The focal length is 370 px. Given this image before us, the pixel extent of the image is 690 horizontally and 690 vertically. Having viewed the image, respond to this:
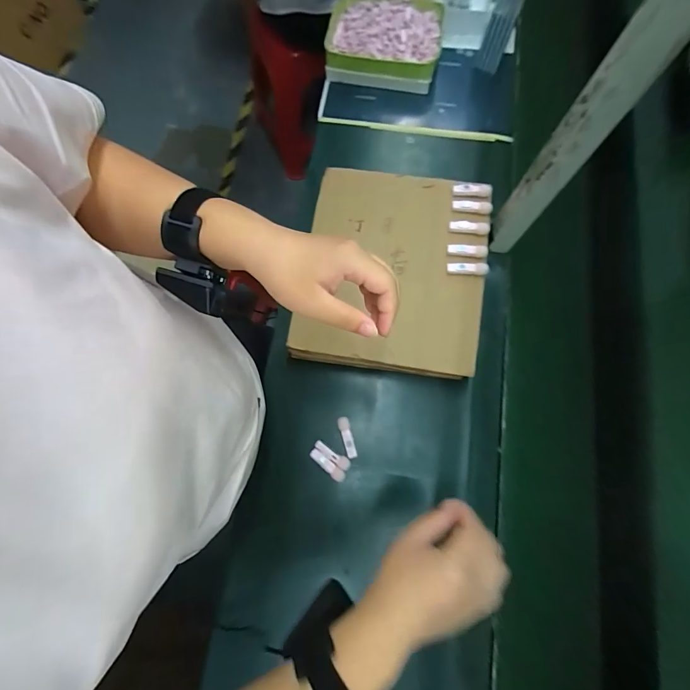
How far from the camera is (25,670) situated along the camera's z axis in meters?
0.163

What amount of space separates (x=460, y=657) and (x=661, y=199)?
81.9cm

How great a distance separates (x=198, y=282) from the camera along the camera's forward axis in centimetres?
31.7

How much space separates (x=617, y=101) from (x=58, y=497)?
56.8 centimetres

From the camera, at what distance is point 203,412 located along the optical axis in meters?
0.276

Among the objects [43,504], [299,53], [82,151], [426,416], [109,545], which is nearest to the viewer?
[43,504]

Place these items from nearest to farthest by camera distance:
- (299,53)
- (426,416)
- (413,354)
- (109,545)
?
(109,545) < (413,354) < (426,416) < (299,53)

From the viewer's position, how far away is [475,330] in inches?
22.68

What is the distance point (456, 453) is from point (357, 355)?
233 mm

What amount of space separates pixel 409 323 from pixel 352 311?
0.323 m

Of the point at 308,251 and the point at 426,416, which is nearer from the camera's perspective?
the point at 308,251

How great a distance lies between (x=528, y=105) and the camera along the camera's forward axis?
129.3 centimetres

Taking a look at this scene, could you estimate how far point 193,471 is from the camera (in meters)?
0.278

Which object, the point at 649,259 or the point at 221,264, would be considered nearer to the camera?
the point at 221,264

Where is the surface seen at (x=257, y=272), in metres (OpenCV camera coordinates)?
(-0.070, -0.058, 0.294)

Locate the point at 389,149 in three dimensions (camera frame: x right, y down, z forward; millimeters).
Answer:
(93, -408, 768)

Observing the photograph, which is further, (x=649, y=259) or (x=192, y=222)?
(x=649, y=259)

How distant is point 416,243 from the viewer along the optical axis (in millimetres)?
620

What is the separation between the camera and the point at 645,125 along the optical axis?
556 millimetres

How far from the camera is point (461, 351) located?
1.870 ft

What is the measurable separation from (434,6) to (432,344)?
719 millimetres

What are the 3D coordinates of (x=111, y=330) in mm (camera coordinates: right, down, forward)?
(-132, -8, 208)

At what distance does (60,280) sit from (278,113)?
5.268 feet
